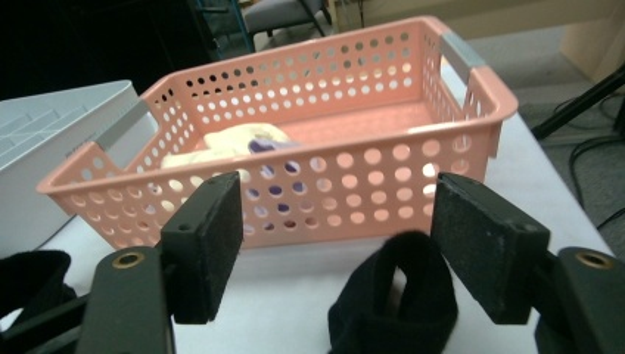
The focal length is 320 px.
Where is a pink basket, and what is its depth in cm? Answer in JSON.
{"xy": [350, 89], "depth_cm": 35.4}
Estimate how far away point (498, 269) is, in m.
0.07
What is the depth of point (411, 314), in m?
0.15
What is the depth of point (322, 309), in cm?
18.4
